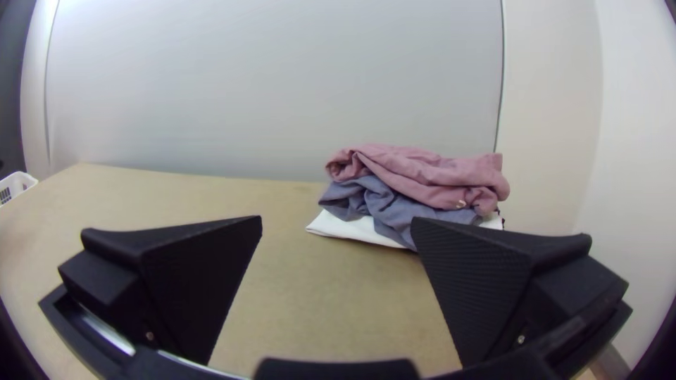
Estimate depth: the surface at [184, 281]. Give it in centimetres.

roughly 5.1 cm

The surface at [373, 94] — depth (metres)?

roughly 0.594 m

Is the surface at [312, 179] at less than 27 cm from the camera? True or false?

false

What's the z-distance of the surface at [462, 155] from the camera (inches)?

roughly 26.3 in

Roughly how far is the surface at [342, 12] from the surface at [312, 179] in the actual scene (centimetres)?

roughly 44.3 cm

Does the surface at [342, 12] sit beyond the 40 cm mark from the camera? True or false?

true

